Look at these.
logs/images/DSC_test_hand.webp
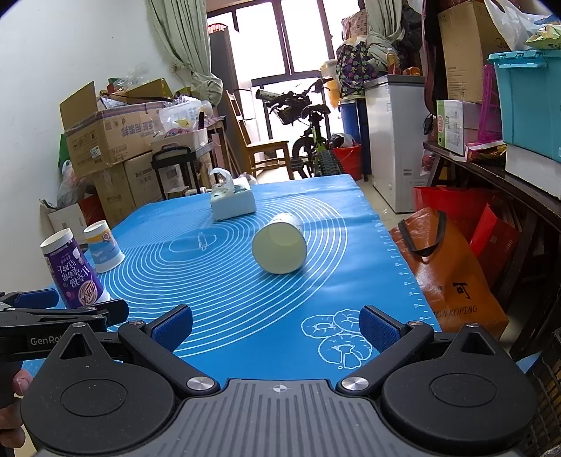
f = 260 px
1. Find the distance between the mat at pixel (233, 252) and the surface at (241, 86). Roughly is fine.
93 inches
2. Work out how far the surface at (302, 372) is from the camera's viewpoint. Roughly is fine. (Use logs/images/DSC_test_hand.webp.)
8 inches
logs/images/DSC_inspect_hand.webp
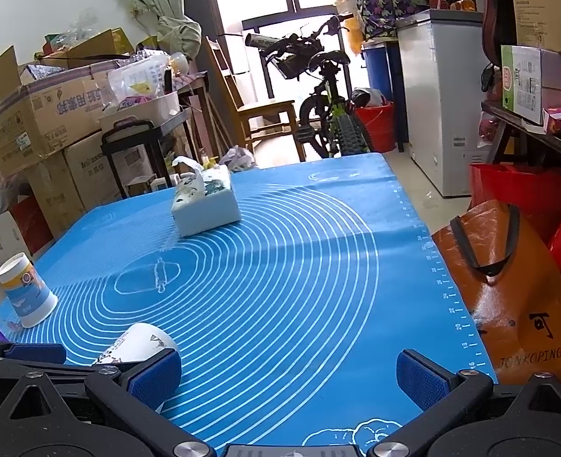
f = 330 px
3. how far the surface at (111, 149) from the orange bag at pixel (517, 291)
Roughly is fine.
41 inches
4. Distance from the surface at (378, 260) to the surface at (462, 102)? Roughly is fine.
45 inches
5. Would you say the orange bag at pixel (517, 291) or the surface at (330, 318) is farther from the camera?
The orange bag at pixel (517, 291)
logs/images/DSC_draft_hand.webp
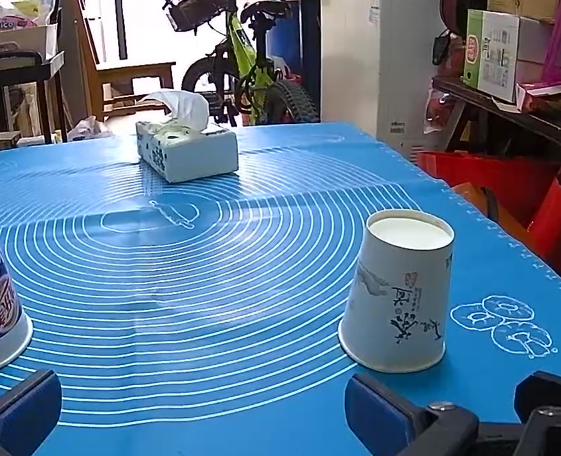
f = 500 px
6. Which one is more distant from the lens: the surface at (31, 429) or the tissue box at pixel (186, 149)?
The tissue box at pixel (186, 149)
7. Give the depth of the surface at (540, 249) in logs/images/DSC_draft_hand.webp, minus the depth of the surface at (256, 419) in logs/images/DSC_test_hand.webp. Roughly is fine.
34 inches
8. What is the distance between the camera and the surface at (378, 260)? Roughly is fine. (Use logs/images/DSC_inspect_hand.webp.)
13 inches
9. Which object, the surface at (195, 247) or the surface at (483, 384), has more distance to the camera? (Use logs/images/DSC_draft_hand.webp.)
The surface at (195, 247)
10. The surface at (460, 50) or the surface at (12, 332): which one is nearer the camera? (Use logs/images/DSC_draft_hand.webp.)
The surface at (12, 332)
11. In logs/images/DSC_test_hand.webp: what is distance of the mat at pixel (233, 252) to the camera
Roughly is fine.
16 inches
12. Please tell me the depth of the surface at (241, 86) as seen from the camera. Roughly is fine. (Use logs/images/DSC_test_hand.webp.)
86 inches
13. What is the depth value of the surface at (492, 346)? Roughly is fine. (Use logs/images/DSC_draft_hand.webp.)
12 inches
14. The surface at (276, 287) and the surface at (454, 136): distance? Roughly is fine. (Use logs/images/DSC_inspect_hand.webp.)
48 inches
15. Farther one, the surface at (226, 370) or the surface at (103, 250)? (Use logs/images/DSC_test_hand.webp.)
The surface at (103, 250)
